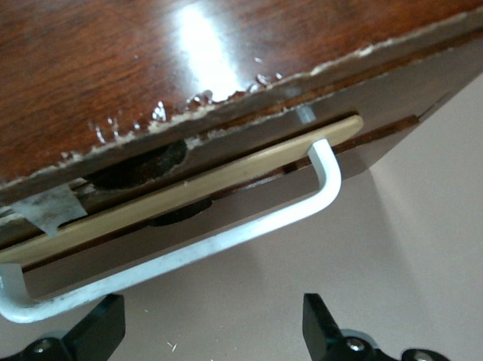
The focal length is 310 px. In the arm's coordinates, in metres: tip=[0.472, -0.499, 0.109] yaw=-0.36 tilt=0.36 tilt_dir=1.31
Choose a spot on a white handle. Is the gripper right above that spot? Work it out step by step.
White handle: pixel (13, 301)
Spot straight below the gripper: (225, 296)
Gap right in the picture ≈ -0.082 m
Gap up in the picture ≈ 0.008 m
Picture right, in the arm's axes = (cos(yaw), sin(yaw)) = (cos(-0.36), sin(-0.36)) = (0.936, -0.352)
Picture up, in the arm's axes = (-sin(yaw), cos(yaw)) = (0.352, 0.936)
Move = gap right × picture right + gap up × picture up = -0.082 × (0.936, -0.352) + 0.008 × (0.352, 0.936) = (-0.074, 0.036) m
Goal = tip + move = (0.472, -0.499) + (-0.074, 0.036) = (0.398, -0.463) m
Length of the move = √((-0.074)² + 0.036²) = 0.082 m
Lined up (within 0.02 m)? 0.082 ≥ 0.02, so no
